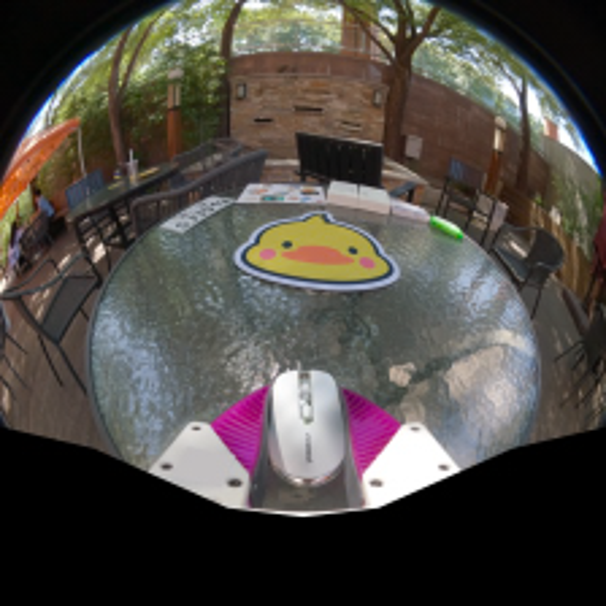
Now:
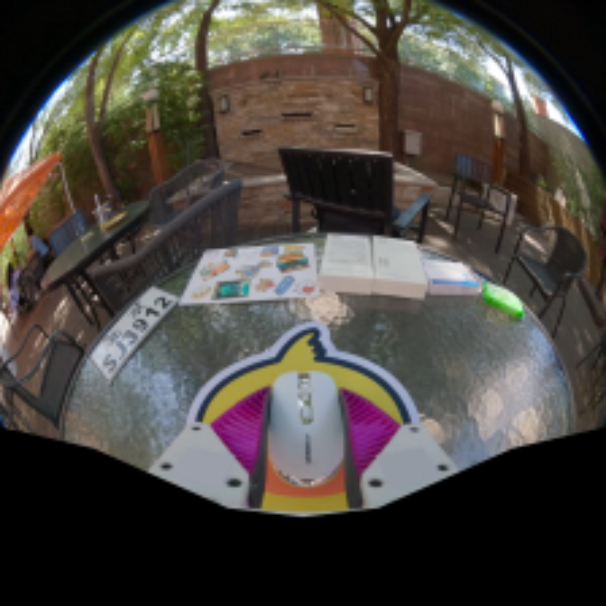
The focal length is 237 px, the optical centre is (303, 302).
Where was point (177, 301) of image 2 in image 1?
[233, 201]
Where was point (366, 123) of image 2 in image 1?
[371, 123]
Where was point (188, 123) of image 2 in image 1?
[206, 104]
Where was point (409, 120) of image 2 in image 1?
[413, 126]
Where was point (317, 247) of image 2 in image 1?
[325, 187]
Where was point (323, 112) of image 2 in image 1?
[332, 109]
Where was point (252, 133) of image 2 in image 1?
[264, 121]
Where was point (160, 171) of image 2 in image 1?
[175, 146]
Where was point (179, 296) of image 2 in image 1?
[235, 199]
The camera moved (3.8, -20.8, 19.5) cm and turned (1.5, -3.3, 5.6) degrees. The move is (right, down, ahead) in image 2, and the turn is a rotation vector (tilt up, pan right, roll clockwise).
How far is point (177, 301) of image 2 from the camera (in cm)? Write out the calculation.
In image 1: (233, 201)
Lens distortion: too large to triangulate
Estimated depth ≈ 32.7 cm
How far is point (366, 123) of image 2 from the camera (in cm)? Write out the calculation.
In image 1: (371, 123)
Lens distortion: too large to triangulate
Estimated depth ≈ 281.6 cm
